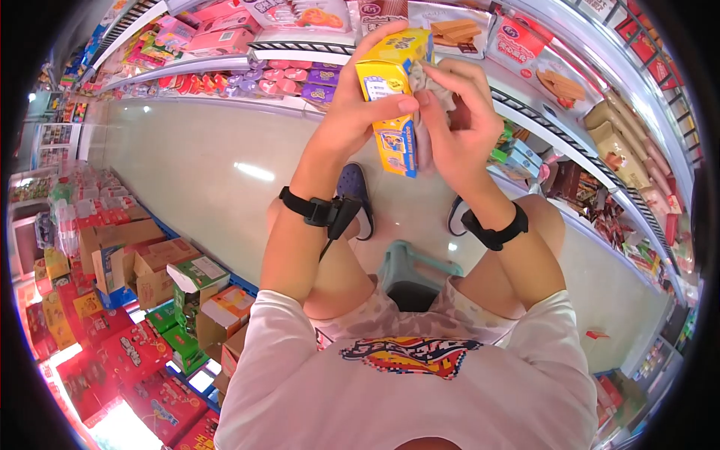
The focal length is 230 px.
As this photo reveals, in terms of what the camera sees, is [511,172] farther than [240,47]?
Yes

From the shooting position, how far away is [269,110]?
772 millimetres

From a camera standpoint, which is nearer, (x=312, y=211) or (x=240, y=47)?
(x=312, y=211)

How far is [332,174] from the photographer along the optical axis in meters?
0.281

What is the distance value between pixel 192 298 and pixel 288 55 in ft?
3.983

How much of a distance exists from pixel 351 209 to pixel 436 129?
0.557ft

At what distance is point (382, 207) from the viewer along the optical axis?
2.934 feet

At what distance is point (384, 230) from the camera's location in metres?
0.924

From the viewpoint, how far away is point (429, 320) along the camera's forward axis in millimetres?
464

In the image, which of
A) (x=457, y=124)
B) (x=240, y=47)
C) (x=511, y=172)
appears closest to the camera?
(x=457, y=124)

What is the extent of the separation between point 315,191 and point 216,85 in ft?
2.698

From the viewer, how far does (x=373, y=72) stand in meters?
0.171

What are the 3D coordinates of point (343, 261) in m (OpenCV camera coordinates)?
(-0.026, 0.071, 0.404)

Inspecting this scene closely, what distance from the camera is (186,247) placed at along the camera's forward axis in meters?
1.015

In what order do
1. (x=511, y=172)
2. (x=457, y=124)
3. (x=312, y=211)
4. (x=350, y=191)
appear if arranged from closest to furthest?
(x=457, y=124) → (x=312, y=211) → (x=511, y=172) → (x=350, y=191)

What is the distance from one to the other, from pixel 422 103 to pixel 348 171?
664mm

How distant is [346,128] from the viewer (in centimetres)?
22.5

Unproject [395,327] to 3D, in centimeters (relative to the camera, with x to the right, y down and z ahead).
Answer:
(8.3, 23.8, 47.2)

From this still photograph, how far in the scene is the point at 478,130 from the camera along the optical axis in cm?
18.4

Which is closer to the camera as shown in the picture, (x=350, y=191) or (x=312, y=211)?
(x=312, y=211)

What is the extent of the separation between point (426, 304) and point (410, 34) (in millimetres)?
612

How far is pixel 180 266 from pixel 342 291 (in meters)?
0.955

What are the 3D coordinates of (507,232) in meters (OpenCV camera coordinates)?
(0.191, 0.014, 0.252)
